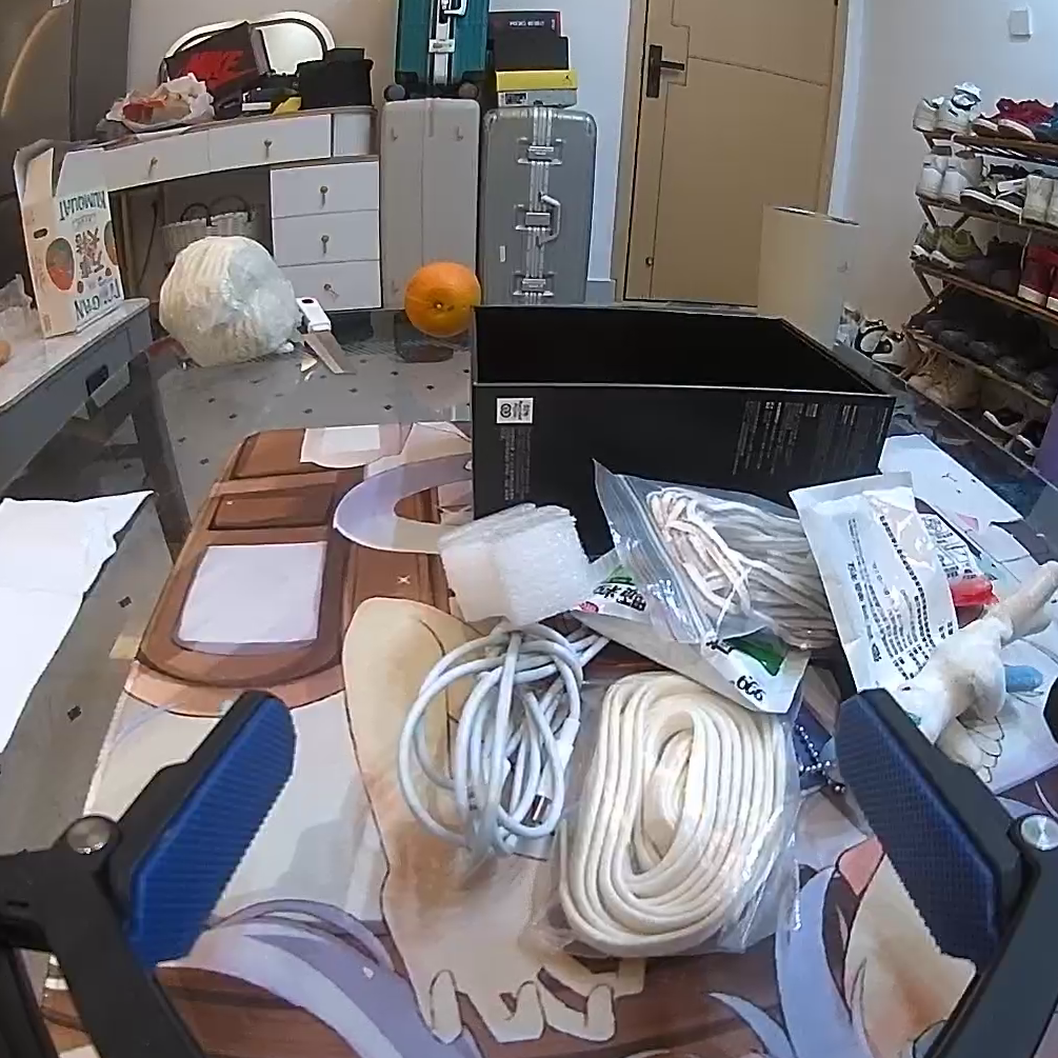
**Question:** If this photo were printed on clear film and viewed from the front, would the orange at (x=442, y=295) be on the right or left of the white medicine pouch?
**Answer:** Left

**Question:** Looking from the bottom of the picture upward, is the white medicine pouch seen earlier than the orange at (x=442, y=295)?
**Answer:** Yes

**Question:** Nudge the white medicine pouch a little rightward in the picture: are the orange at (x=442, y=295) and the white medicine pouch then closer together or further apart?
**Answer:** Further apart

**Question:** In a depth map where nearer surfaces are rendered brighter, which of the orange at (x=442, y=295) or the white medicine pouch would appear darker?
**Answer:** The orange

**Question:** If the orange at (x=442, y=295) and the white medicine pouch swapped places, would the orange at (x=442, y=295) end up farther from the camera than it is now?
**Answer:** No

